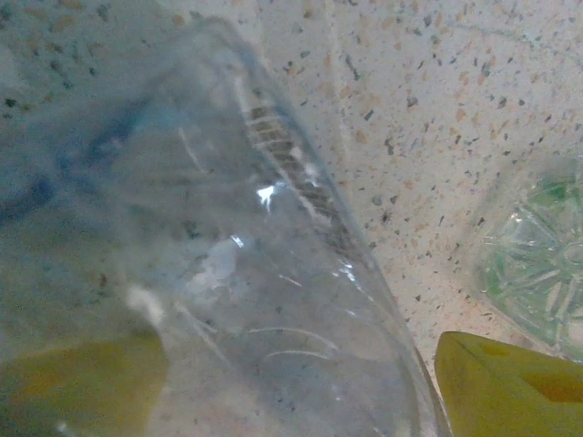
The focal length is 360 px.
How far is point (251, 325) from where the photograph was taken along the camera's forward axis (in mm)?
99

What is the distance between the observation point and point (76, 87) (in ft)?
0.206

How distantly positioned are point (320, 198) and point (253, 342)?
46 mm

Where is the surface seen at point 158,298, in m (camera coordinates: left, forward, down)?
(0.032, 0.084, 0.019)

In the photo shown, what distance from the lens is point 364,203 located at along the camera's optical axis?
100 mm

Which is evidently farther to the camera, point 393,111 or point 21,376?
point 393,111

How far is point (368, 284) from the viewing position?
0.113 m

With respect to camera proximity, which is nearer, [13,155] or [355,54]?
[13,155]

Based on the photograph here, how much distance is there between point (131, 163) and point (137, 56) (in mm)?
20

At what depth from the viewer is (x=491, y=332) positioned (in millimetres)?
161

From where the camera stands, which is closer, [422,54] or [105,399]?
[105,399]

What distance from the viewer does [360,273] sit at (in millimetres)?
109

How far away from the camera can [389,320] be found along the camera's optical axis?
12.4 centimetres

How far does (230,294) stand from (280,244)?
18 millimetres

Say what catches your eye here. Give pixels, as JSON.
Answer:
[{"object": "clear bottle", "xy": [228, 228]}]

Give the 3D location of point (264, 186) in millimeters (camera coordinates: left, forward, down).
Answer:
(6, 85, -8)

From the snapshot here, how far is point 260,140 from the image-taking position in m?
0.081

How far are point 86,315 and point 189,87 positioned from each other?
0.179 ft
